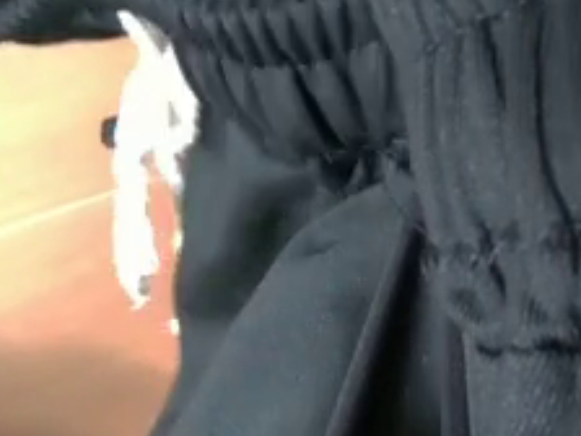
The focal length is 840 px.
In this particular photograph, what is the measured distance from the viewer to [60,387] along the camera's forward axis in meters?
1.106

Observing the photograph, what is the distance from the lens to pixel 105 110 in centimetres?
130.0

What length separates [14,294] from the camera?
1.152m

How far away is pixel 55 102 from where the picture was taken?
129.2 cm

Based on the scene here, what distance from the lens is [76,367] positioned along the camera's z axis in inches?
44.11

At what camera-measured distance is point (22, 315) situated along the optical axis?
1.140 metres

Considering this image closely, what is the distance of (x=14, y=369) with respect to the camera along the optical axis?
3.635 ft

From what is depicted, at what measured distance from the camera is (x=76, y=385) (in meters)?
1.110

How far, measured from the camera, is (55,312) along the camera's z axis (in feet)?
3.768
